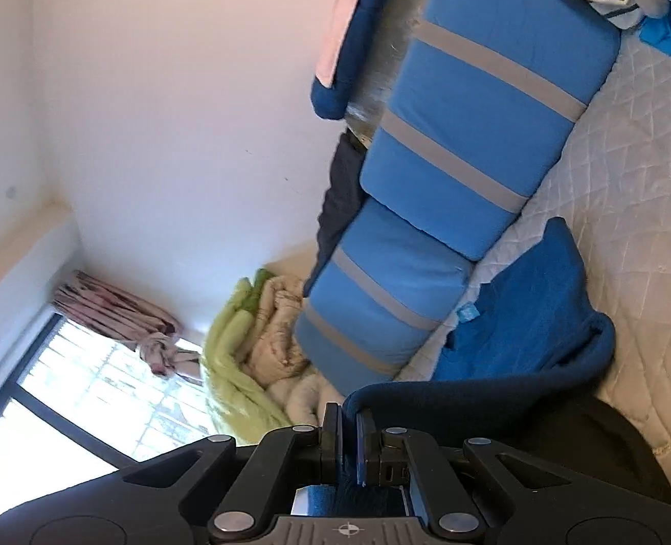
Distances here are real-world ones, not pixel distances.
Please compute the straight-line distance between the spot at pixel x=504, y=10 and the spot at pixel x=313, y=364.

Straight line: 40.8 inches.

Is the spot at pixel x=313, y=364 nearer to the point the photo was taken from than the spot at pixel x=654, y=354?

no

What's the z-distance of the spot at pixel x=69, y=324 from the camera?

Around 77.1 inches.

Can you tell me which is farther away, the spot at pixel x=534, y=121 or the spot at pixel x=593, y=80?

The spot at pixel x=534, y=121 sits farther back.

